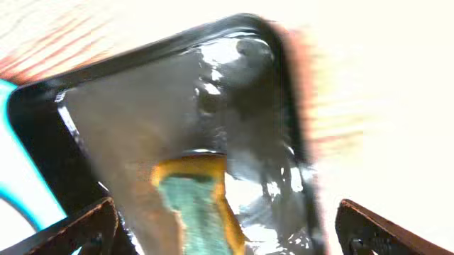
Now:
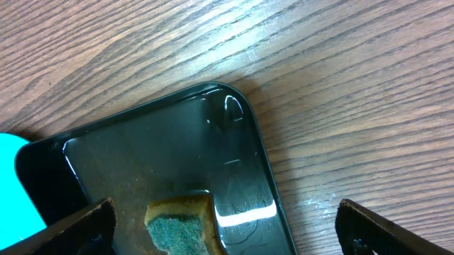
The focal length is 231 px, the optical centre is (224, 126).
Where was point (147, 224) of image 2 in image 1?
[158, 184]
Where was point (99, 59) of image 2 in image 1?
out of view
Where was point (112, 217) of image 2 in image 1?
on the gripper
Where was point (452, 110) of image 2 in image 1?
out of view
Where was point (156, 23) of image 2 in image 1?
out of view
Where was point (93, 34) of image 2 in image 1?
out of view
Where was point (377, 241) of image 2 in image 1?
on the gripper
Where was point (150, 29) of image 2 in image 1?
out of view
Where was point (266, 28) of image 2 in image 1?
out of view
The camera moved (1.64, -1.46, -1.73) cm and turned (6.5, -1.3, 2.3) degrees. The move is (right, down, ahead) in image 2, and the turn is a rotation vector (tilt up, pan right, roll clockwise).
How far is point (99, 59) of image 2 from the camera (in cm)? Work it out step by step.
Same point in image 1: out of view, so can't triangulate
Estimated depth ≈ 18.0 cm
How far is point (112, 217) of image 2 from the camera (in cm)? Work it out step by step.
Same point in image 1: it moves with the camera, so can't triangulate
Estimated depth ≈ 9.4 cm
